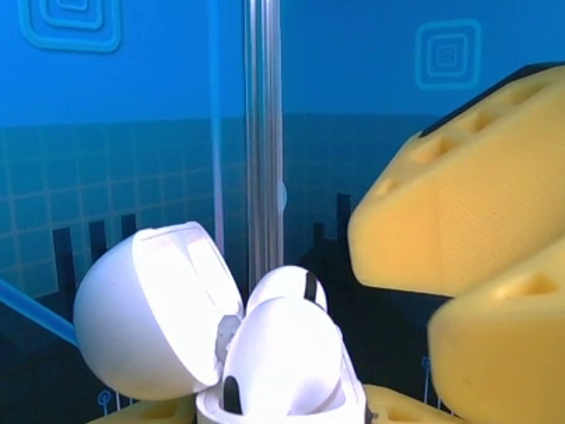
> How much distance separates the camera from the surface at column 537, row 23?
Around 0.56m
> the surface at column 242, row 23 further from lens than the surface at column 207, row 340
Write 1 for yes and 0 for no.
1
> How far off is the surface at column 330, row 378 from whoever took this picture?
Around 0.07m
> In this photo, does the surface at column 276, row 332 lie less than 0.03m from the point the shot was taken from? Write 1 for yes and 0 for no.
0
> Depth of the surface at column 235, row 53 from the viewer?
Around 0.74m
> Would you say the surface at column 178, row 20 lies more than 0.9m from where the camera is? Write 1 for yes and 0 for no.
0
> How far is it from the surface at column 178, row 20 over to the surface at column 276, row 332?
Around 0.65m
